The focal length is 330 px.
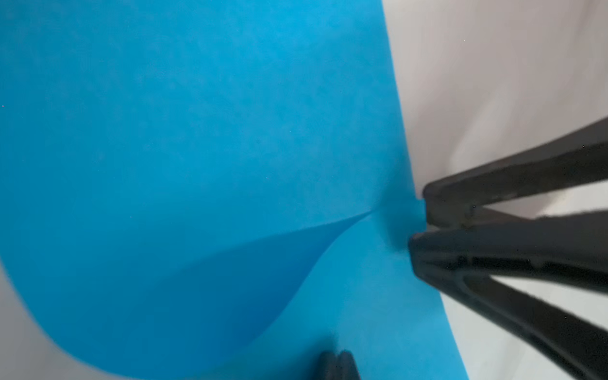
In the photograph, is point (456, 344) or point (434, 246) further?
point (456, 344)

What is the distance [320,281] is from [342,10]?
70 millimetres

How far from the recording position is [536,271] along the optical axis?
0.07 meters

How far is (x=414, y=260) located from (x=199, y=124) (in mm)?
66

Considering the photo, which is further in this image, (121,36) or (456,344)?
(456,344)

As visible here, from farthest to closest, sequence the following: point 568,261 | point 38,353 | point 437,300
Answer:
point 437,300, point 38,353, point 568,261

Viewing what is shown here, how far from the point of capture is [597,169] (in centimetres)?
6.9

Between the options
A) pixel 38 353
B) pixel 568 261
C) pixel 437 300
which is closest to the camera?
pixel 568 261

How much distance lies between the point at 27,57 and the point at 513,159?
0.11 m

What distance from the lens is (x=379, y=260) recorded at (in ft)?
0.33

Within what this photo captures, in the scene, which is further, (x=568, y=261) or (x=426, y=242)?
(x=426, y=242)

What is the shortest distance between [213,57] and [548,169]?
0.08 metres

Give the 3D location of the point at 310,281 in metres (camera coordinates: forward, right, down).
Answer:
(0.093, 0.002, 0.024)

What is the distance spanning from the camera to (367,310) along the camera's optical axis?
0.10 meters

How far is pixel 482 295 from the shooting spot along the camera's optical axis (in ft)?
0.27

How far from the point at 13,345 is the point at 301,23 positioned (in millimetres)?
94

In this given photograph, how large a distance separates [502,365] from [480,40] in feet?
0.37

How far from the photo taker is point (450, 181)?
9.2cm

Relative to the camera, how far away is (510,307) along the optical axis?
0.08 metres

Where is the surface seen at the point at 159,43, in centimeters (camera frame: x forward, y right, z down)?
(7.5, -3.1, -3.0)

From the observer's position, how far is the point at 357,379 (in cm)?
8.0

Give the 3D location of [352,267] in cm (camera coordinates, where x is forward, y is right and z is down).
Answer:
(9.7, 1.5, 2.2)

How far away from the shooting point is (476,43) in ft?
0.34
